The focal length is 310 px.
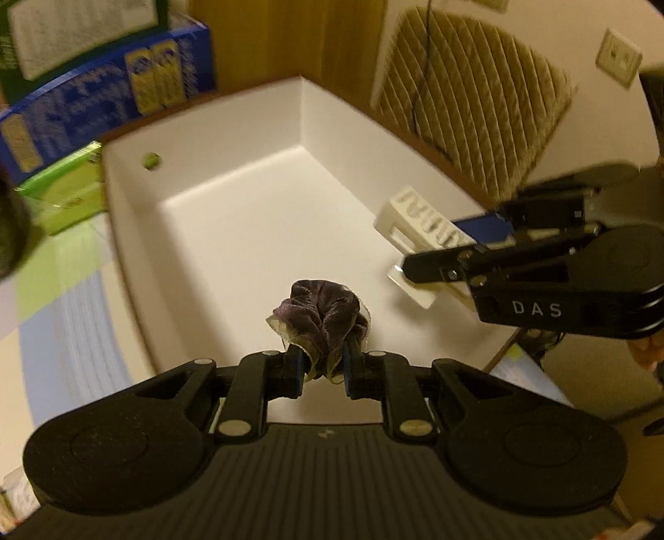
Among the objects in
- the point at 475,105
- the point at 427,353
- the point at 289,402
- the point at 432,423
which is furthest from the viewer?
the point at 475,105

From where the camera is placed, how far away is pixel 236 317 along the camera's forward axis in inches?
10.36

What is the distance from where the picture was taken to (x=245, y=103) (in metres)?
0.306

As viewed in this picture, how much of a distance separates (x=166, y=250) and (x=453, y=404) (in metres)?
0.306

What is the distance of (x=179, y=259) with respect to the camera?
291mm

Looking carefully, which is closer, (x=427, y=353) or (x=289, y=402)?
(x=289, y=402)

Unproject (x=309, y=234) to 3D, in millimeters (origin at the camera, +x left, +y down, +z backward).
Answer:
(17, -32, -322)

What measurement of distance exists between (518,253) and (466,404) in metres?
0.074

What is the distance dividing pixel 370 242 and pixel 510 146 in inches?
16.95

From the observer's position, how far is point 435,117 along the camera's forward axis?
2.021ft

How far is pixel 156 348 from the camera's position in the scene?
14.2cm

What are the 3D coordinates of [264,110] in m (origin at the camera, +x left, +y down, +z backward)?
(0.073, -0.182, -0.329)

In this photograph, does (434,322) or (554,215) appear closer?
(554,215)

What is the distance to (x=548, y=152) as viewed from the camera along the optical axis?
19.78 inches

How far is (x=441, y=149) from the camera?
0.647 metres

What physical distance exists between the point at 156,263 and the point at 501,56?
0.669 meters

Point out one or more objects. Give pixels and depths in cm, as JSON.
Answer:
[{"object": "ribbed beige cushion", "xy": [473, 104], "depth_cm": 53.0}, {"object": "rack", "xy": [423, 232], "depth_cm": 16.7}, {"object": "dark purple velvet scrunchie", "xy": [321, 327], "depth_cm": 13.7}]

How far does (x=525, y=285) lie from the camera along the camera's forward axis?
9.4cm
